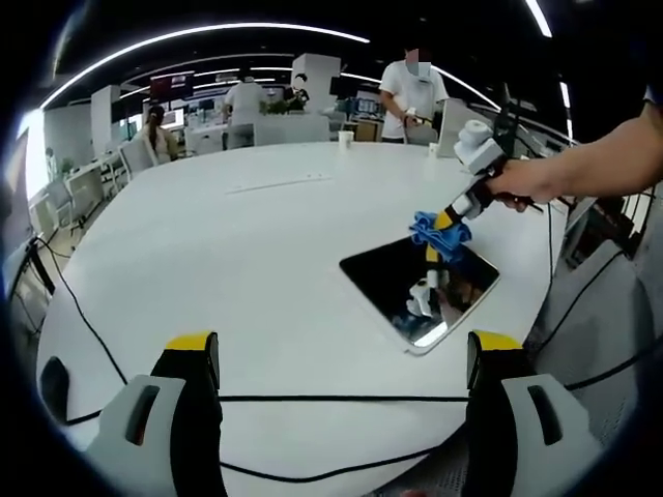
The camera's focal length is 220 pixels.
In this photo, does pixel 177,220 lie less than 1000 mm from the point the shot was taken from? -> Yes
Where along the depth axis is the blue cloth seen at 436,233, counting from the camera (millimeters)? Tell me briefly. -> Approximately 351 mm.
Which one's nearer, the wide white desk seen at 237,259 or pixel 304,413? Tell me briefly. -> Pixel 304,413, it seems.
